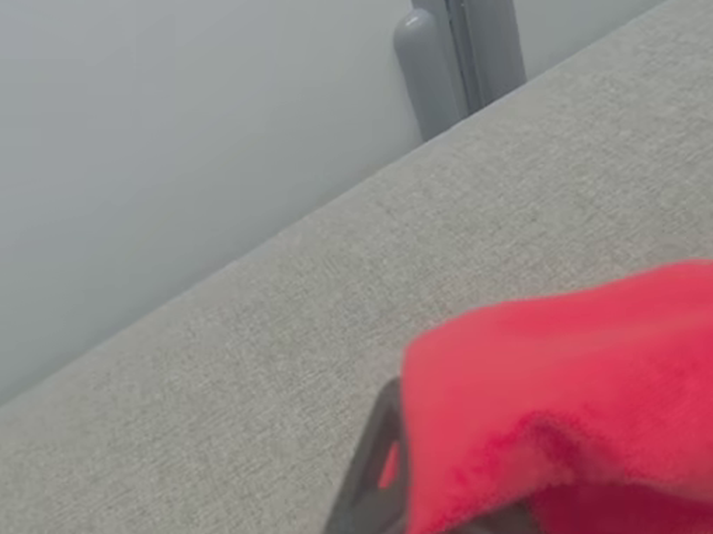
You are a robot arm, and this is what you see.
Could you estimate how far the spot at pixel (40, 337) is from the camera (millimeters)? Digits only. 576
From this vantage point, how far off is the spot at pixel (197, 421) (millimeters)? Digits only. 250
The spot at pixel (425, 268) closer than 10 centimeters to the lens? Nope.
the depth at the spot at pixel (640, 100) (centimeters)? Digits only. 28.1
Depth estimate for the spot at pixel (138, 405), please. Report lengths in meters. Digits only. 0.265
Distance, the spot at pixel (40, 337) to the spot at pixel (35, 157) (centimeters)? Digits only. 15.9
